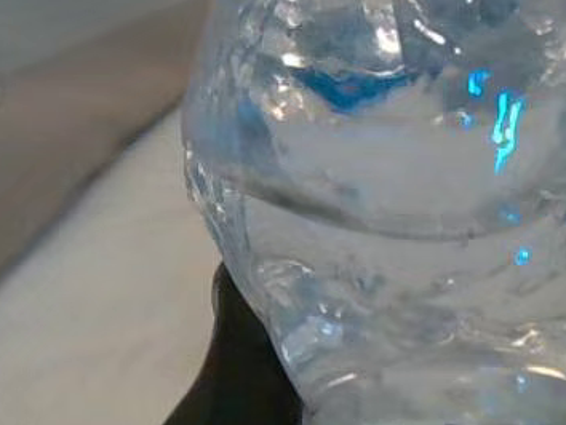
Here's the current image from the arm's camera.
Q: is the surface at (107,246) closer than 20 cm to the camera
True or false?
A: False.
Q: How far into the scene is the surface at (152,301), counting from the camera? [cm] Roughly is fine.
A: ~32 cm.
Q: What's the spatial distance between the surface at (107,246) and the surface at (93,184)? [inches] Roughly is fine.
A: ~3 in.
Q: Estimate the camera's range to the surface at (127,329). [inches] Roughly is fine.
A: ~12 in.
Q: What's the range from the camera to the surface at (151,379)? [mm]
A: ~275 mm.
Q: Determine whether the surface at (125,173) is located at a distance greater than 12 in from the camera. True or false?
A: True.
